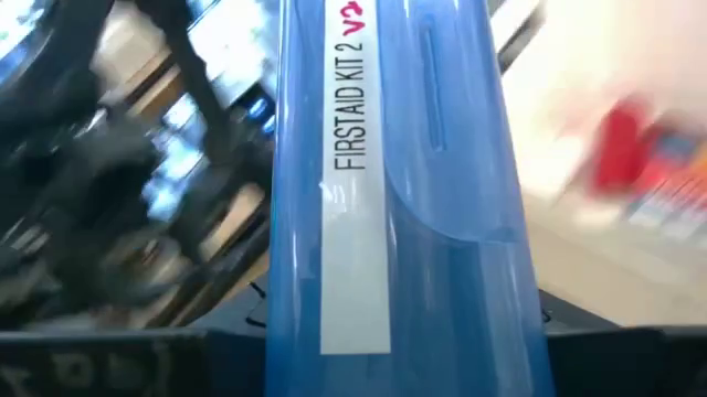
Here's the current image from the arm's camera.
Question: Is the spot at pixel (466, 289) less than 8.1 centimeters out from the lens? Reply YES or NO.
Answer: YES

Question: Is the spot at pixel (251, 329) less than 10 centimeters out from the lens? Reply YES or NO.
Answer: YES

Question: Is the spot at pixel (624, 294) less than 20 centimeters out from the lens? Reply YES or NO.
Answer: NO

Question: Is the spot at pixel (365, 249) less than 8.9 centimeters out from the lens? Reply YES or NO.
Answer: YES

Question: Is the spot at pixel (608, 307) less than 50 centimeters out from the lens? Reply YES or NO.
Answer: YES

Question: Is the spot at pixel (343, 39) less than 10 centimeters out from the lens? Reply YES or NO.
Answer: YES

